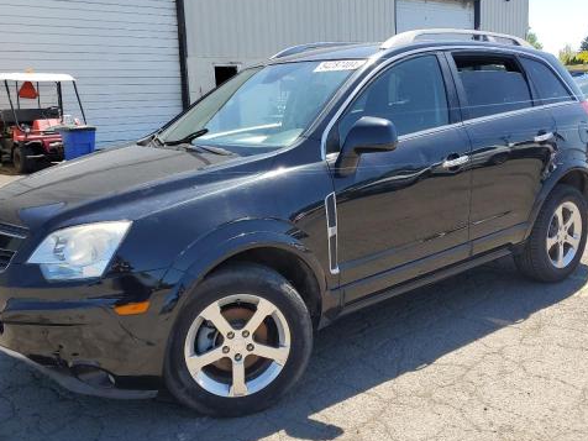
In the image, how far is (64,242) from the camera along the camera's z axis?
2679mm

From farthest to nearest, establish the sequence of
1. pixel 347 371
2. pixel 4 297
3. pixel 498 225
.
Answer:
pixel 498 225
pixel 347 371
pixel 4 297

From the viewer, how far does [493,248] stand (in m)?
4.29

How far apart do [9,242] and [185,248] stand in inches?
32.9

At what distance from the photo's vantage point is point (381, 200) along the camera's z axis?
136 inches

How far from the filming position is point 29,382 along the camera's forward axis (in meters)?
3.42

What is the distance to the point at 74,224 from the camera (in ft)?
8.87

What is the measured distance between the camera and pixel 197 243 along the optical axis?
275 centimetres

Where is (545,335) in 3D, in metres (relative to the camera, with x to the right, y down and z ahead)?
(1.56, 0.72, 3.91)

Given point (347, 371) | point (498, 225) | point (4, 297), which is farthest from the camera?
point (498, 225)

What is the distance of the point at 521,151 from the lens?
4.33 m

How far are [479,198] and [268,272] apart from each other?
171 centimetres

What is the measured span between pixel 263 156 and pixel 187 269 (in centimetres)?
78

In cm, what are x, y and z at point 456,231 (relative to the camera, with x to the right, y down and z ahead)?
(101, 7, 393)

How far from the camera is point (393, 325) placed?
162 inches

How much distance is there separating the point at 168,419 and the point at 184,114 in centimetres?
224

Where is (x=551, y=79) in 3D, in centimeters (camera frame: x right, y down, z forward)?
(196, -107, 485)

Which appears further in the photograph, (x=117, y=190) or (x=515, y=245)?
(x=515, y=245)

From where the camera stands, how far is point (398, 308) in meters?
4.43

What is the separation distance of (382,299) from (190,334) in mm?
1259

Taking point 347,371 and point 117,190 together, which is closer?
point 117,190

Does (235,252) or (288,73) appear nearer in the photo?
(235,252)

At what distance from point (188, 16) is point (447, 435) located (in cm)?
1472
